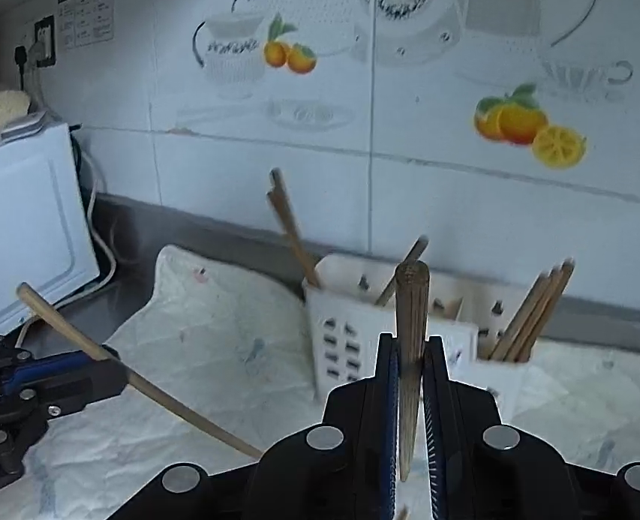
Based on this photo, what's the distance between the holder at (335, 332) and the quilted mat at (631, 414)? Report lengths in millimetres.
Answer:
305 millimetres
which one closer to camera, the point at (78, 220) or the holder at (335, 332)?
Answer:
The holder at (335, 332)
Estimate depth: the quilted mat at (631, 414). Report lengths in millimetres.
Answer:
362 millimetres
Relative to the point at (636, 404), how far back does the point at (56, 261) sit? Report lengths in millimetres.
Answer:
242 millimetres
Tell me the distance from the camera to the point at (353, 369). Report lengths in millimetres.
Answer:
399 millimetres
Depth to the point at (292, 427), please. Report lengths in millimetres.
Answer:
424 millimetres
